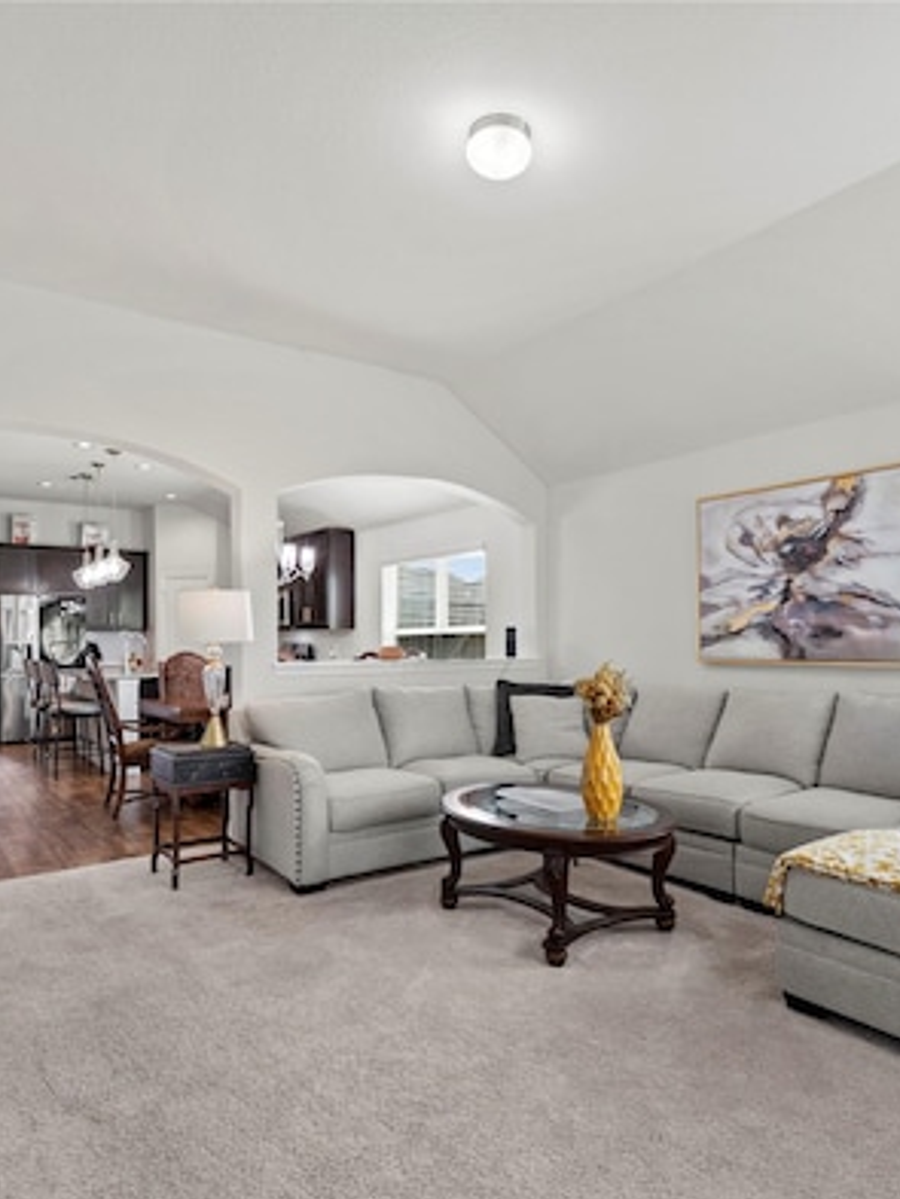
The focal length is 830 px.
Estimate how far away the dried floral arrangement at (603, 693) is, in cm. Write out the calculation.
Edges: (603, 663), (603, 724)
True span ~ 24.6 cm
Apparent span = 724 - 663 = 61 px
Depth = focal length * true span / apparent span = 830 * 24.6 / 61 = 334.7 cm
